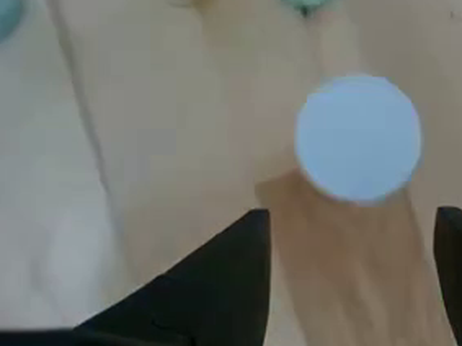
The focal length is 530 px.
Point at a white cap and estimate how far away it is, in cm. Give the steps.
Position in the image: (359, 134)
Endpoints: (359, 75), (359, 203)
Span in pixels = 203 − 75 = 128 px
True span ≈ 2.7 cm
Distance from the camera = focal length × true span ÷ span in pixels = 530 × 2.7 ÷ 128 = 11.2 cm
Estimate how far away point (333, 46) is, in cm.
17.3
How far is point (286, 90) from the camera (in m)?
0.170
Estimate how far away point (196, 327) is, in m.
0.061
